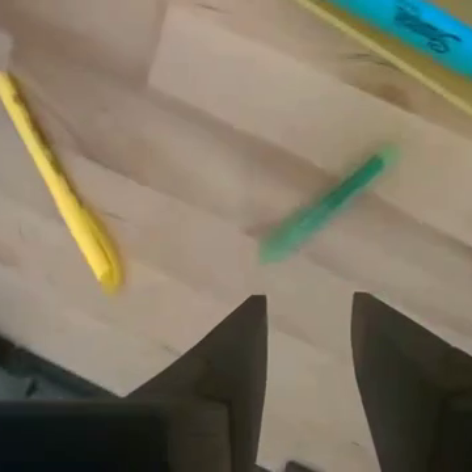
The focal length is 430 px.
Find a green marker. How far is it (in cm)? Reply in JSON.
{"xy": [327, 206], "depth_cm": 22.3}
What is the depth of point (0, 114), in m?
0.243
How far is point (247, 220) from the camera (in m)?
0.236
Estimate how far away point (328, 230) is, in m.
0.229
